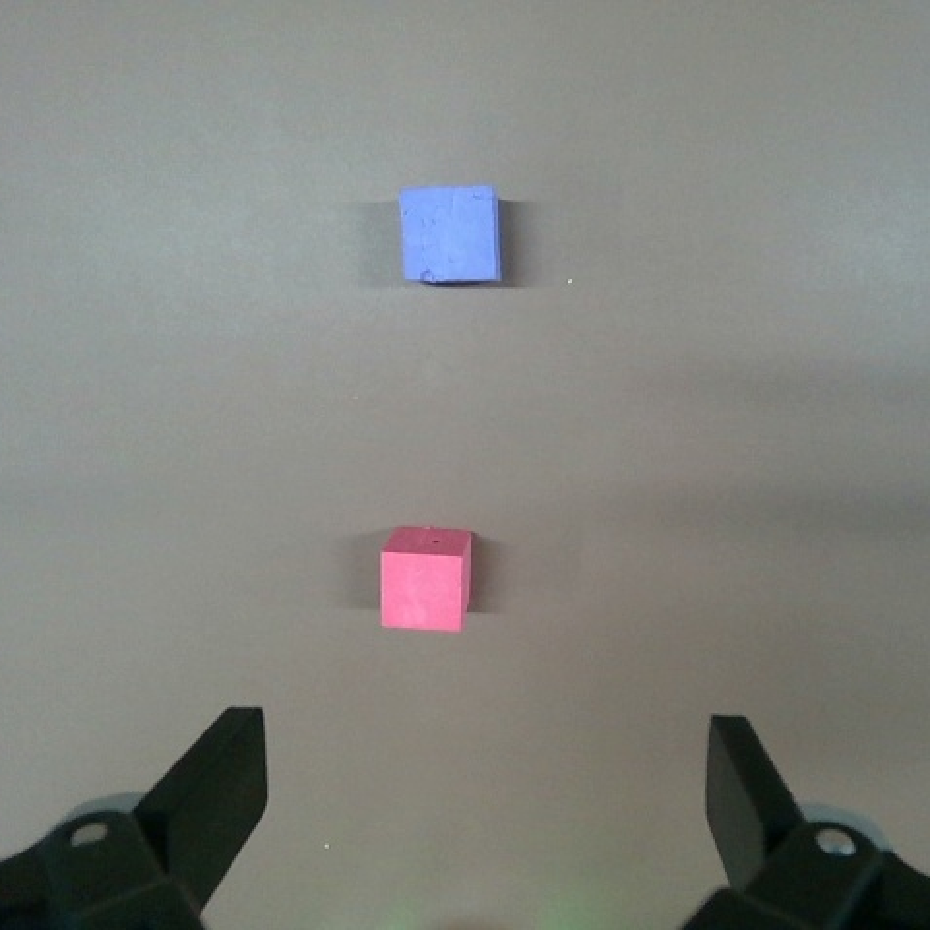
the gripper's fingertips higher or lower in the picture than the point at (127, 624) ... lower
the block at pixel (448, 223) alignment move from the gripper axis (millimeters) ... left by 47, then up by 196
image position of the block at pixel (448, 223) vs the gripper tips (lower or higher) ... higher
